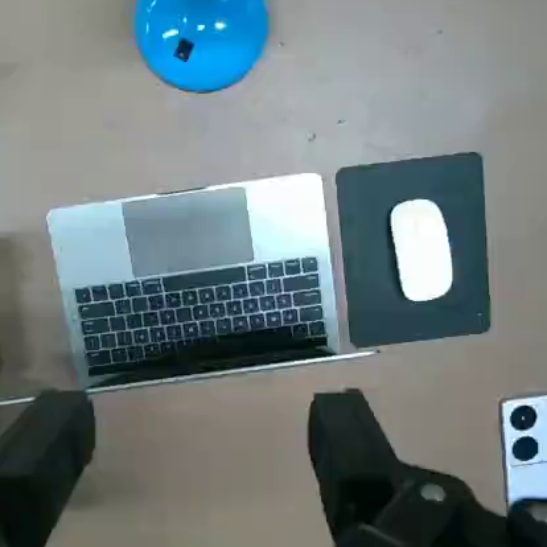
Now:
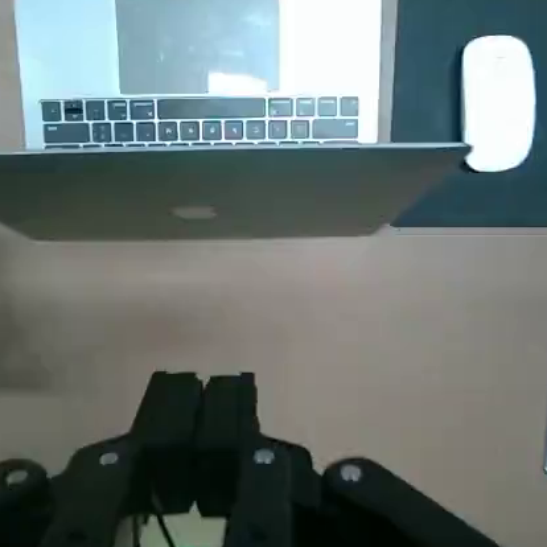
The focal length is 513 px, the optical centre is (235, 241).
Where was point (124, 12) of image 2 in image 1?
[130, 218]
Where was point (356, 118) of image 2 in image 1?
[316, 272]
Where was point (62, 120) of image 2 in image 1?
[92, 301]
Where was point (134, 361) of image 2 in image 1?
[167, 474]
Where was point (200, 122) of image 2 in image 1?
[196, 290]
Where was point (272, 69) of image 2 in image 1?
[247, 245]
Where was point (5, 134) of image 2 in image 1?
[50, 316]
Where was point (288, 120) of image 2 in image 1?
[264, 281]
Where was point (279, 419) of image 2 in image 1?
[287, 506]
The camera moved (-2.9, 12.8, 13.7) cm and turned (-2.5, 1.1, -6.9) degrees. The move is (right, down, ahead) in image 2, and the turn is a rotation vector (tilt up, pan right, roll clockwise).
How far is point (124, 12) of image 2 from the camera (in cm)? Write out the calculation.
In image 1: (130, 218)
Lens distortion: small
Corrected for the turn = (130, 218) rotated by (2.5, -1.1, 6.9) degrees = (124, 182)
Disparity in y = 182 − 12 = 170 px
Pixels from centre = 182 − 241 = -59 px
Depth = (focal length × move down − pixels from centre × move ahead) / disparity = (513 × 12.8 − (-59) × 13.7) / 170 = (6566.4 − (-808.3)) / 170 = 7374.7 / 170 = 43.4 cm
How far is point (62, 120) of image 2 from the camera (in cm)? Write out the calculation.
In image 1: (92, 301)
Lens distortion: small
Corrected for the turn = (92, 301) rotated by (2.5, -1.1, 6.9) degrees = (77, 261)
Disparity in y = 261 − 120 = 141 px
Pixels from centre = 261 − 241 = 20 px
Depth = (focal length × move down − pixels from centre × move ahead) / disparity = (513 × 12.8 − 20 × 13.7) / 141 = (6566.4 − 274) / 141 = 6292.4 / 141 = 44.6 cm
